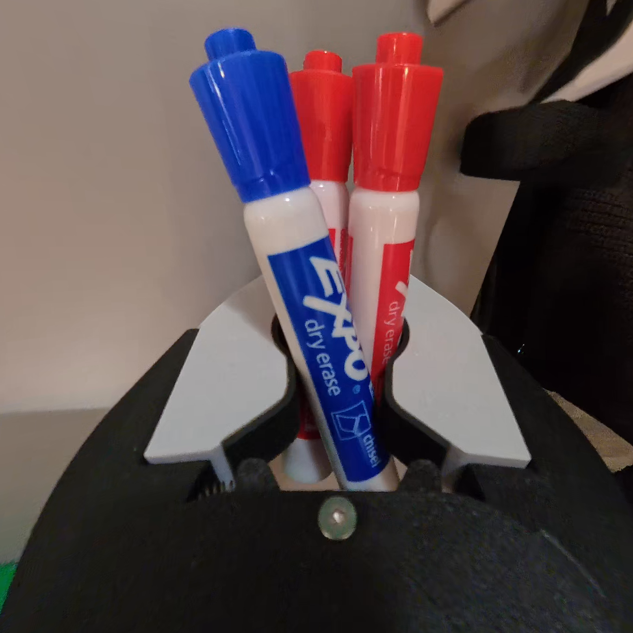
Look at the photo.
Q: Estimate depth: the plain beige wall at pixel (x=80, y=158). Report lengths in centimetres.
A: Somewhere near 11.9cm.
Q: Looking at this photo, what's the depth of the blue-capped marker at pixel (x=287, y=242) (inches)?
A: That's 2.5in.
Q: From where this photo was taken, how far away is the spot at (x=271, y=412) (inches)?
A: Somewhere near 2.9in.
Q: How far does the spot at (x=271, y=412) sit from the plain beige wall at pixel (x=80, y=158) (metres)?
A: Close to 0.115m.
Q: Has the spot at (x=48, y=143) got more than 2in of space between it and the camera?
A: Yes.
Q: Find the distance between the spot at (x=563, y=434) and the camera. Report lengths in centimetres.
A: Somewhere near 6.4cm.
